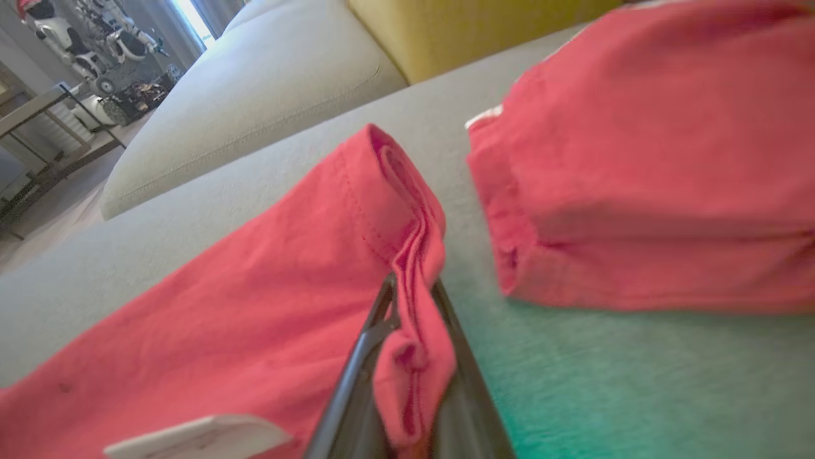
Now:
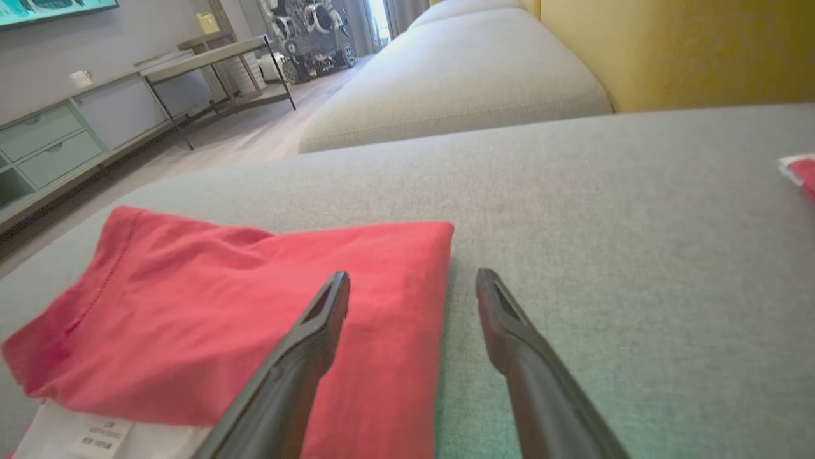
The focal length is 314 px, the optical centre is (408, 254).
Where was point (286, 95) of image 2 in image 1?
[116, 142]
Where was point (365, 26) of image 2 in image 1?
[185, 40]
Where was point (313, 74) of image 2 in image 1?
[143, 107]
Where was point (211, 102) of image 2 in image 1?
[29, 175]
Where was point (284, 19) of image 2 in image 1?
[86, 56]
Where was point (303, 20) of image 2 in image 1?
[109, 51]
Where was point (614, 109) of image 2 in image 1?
[406, 82]
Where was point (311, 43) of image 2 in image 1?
[128, 75]
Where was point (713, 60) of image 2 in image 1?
[456, 18]
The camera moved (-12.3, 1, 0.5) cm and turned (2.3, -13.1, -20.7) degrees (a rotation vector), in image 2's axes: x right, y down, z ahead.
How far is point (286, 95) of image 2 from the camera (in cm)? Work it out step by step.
Same point in image 1: (116, 142)
Lens distortion: too large to triangulate
Depth by eye ≈ 209.3 cm
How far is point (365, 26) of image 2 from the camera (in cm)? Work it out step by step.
Same point in image 1: (185, 40)
Lens distortion: too large to triangulate
Depth by eye ≈ 316.0 cm
